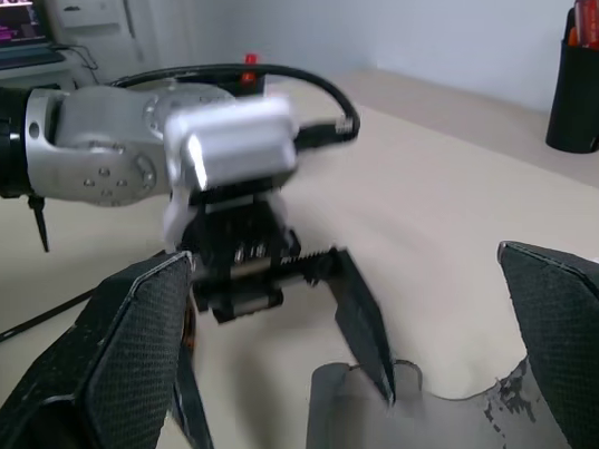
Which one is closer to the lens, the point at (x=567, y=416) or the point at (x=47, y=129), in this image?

The point at (x=567, y=416).

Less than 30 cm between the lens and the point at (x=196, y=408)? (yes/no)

Yes.

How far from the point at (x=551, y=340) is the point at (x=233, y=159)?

Approx. 12.1 cm.

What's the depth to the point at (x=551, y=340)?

Approx. 8.0 cm.

